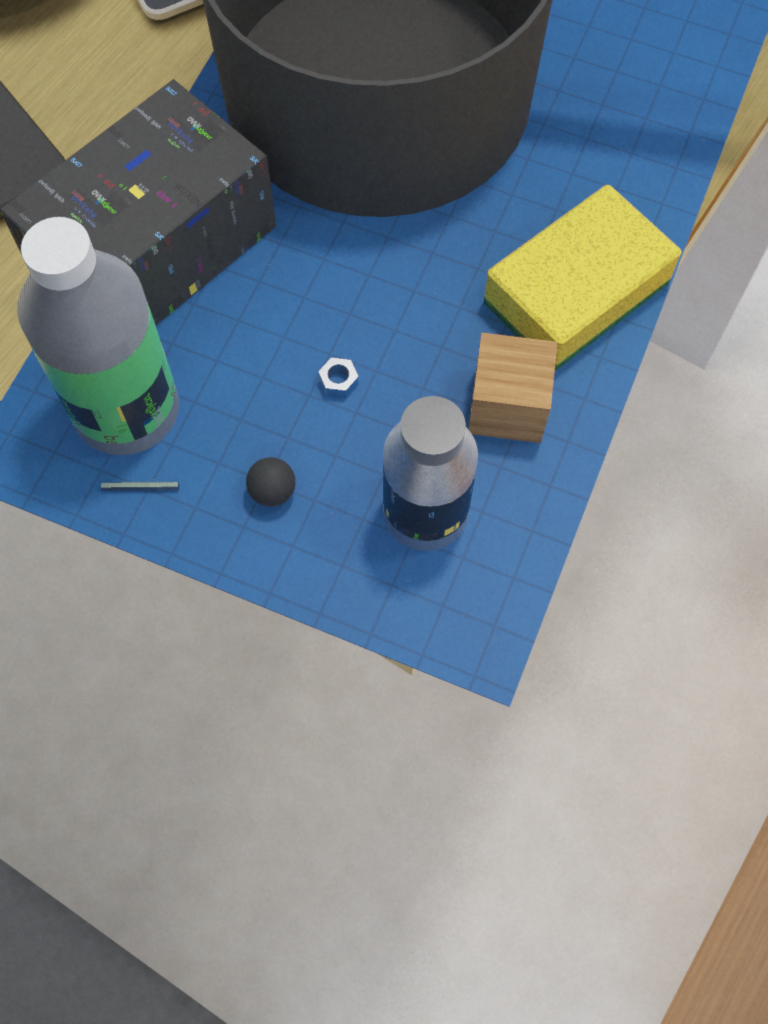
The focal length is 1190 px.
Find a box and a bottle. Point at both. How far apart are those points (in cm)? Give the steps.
Box: at (160, 196), depth ≈ 64.4 cm
Bottle: at (428, 474), depth ≈ 56.1 cm
Gap across the image ≈ 20.9 cm
Depth gap = 64.4 - 56.1 = 8.3 cm
Distance = √(gap across the image² + depth gap²) = √(20.9² + 8.3²) = 22.5 cm
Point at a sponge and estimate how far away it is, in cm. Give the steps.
Location: (581, 274)
Edge pixels: (510, 329), (650, 222)
Size in pixels = √((650 - 510)² + (329 - 222)²) = 176 px
True size ≈ 9.9 cm
Distance = focal length × true size / size in pixels = 1190 × 9.9 / 176 = 66.9 cm
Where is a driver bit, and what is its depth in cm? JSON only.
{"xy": [139, 486], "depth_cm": 64.6}
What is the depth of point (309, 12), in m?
0.78
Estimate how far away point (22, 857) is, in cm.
138.1
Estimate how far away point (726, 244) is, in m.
1.40
